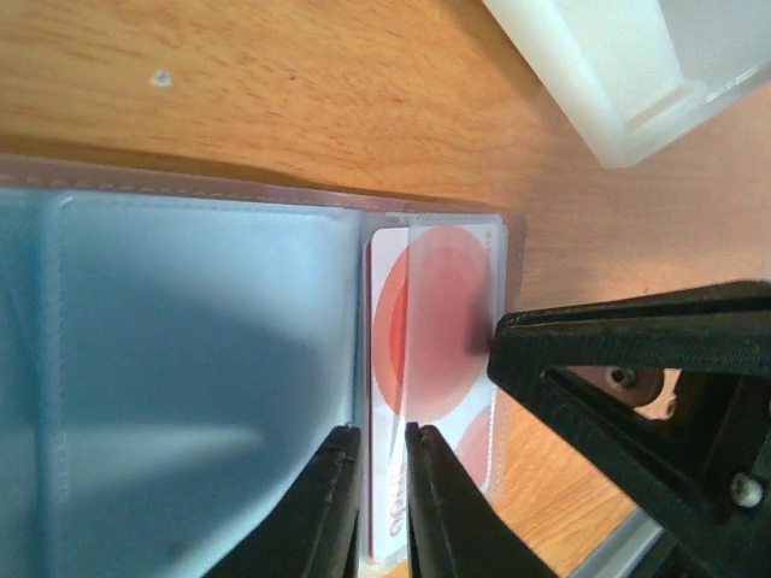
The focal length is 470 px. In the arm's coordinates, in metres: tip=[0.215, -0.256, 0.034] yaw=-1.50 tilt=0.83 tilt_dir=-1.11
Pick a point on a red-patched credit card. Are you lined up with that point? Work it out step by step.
Red-patched credit card: at (435, 300)
Going straight down, the gripper lands at: (333, 425)
Error right in the picture ≈ 0.034 m
Error up in the picture ≈ 0.024 m
Picture right, in the arm's axes = (cos(yaw), sin(yaw)) = (cos(-1.50), sin(-1.50)) = (0.071, -0.997)
Picture up, in the arm's axes = (-sin(yaw), cos(yaw)) = (0.997, 0.071)
Move = error right × picture right + error up × picture up = 0.034 × (0.071, -0.997) + 0.024 × (0.997, 0.071) = (0.026, -0.032) m
Target = tip + move = (0.215, -0.256) + (0.026, -0.032) = (0.241, -0.288) m
Distance to move = √(0.026² + (-0.032)²) = 0.041 m
Lined up (within 0.02 m)? 0.041 ≥ 0.02, so no
